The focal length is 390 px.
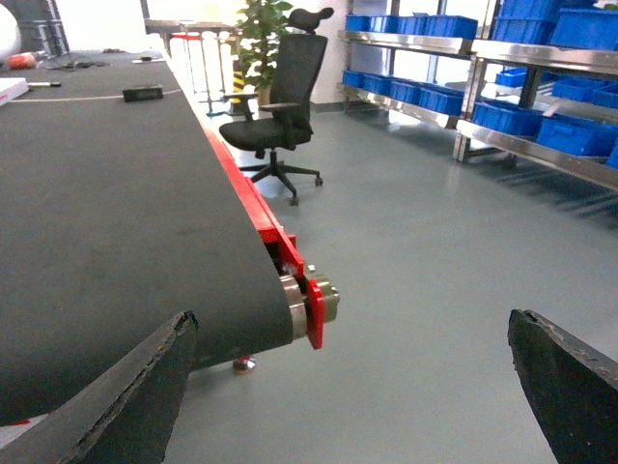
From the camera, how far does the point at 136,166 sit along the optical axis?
32.57 inches

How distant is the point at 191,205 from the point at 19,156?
1.690 ft

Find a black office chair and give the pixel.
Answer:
[280,115]

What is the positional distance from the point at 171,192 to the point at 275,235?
0.815 feet

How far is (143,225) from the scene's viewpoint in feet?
1.971

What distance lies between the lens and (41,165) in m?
0.826

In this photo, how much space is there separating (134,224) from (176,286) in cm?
19.3

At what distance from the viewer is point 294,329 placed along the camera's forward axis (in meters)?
0.476

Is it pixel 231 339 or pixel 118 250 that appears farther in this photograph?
pixel 118 250

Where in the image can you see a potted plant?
[259,35]

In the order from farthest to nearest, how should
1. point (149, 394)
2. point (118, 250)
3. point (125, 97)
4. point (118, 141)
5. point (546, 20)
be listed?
point (546, 20)
point (125, 97)
point (118, 141)
point (118, 250)
point (149, 394)

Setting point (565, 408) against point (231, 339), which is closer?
point (565, 408)

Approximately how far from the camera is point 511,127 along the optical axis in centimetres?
257.2

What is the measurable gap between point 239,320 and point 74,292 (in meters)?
0.199

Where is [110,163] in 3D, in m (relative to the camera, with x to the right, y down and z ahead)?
(-0.445, -0.168, 0.843)

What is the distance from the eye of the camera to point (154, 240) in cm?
56.2

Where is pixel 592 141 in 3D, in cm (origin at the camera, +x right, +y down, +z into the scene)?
(162.9, -58.4, 226.3)

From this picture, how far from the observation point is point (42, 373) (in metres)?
0.380

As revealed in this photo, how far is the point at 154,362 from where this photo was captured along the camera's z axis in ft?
0.256
